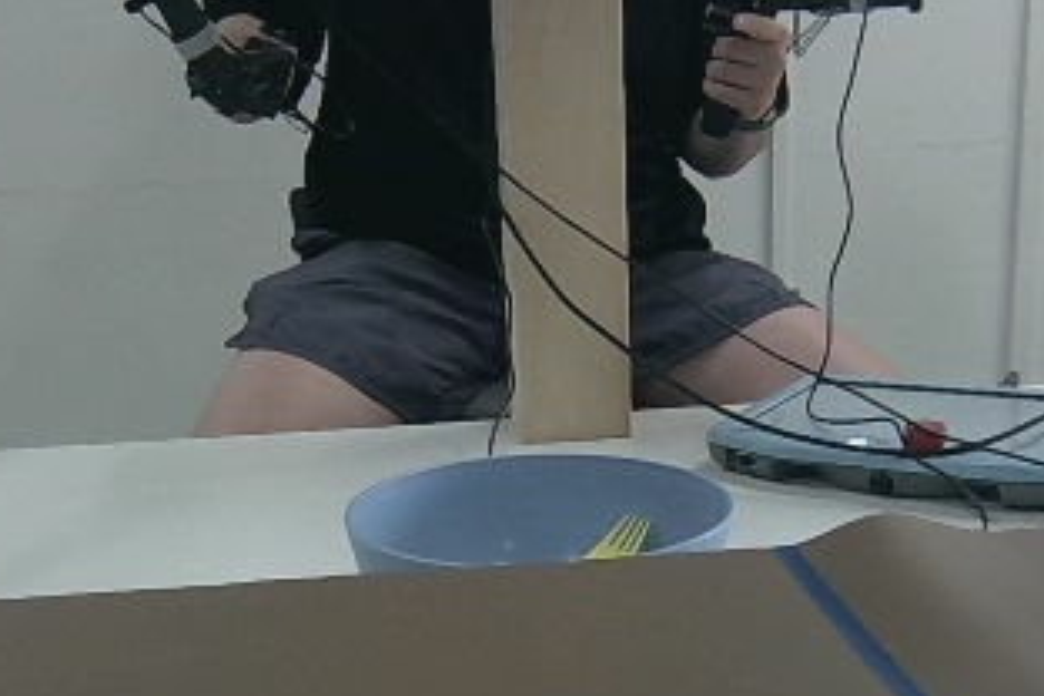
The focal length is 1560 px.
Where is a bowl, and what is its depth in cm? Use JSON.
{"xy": [500, 506], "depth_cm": 85.7}
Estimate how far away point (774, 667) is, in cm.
56.6
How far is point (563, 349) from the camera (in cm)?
124.9
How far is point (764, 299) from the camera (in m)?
1.523
